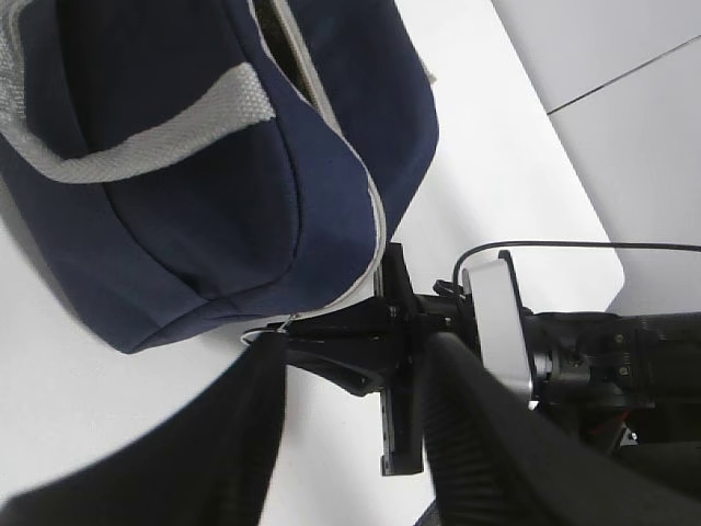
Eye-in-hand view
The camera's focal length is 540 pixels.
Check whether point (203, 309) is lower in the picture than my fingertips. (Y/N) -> N
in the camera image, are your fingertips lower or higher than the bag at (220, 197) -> lower
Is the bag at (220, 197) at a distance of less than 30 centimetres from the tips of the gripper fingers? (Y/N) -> Y
